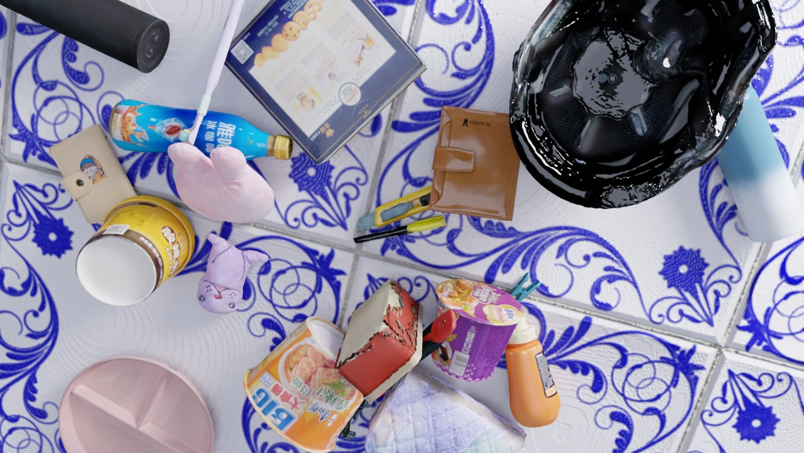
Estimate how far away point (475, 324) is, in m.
0.69
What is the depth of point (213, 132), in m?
0.69
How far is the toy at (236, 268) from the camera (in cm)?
77.4
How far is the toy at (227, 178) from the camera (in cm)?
70.1
